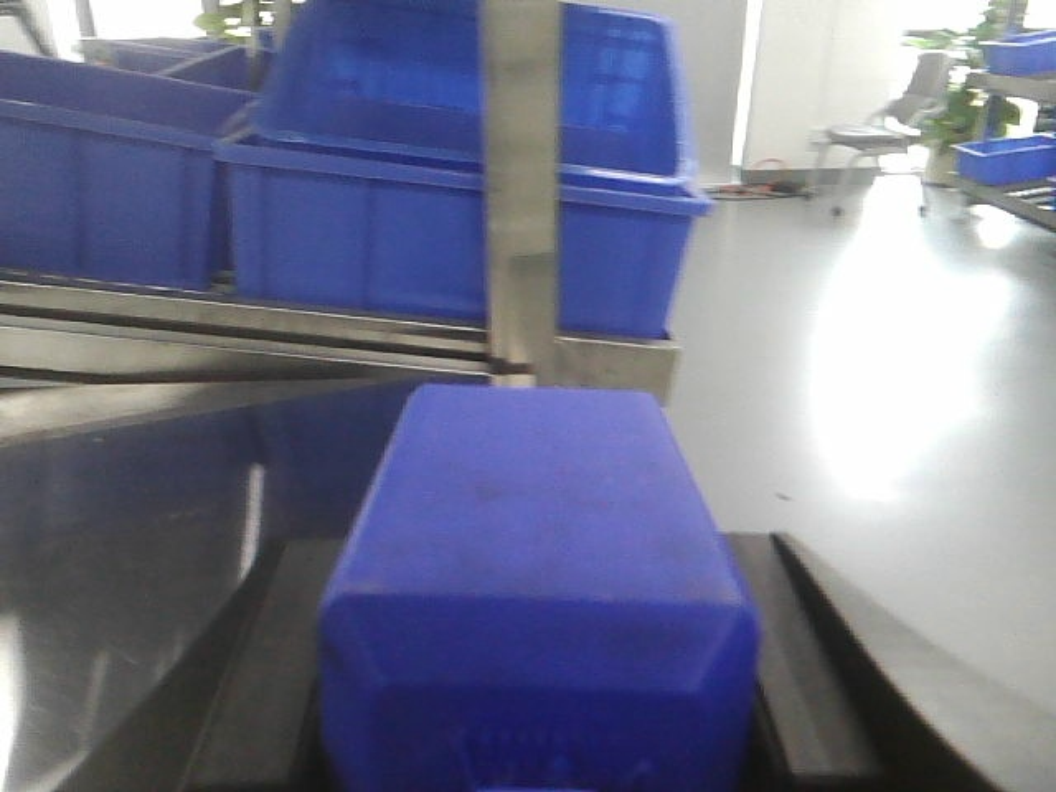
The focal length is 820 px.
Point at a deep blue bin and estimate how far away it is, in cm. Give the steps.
Position in the image: (540, 622)
Endpoints: (329, 589), (744, 589)
Apparent size = 744 - 329 = 415 px
Actual size ≈ 3.8 cm
Depth = focal length * actual size / apparent size = 820 * 3.8 / 415 = 7.5 cm
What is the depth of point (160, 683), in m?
0.08
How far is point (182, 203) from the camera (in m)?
0.82
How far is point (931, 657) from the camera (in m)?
0.08
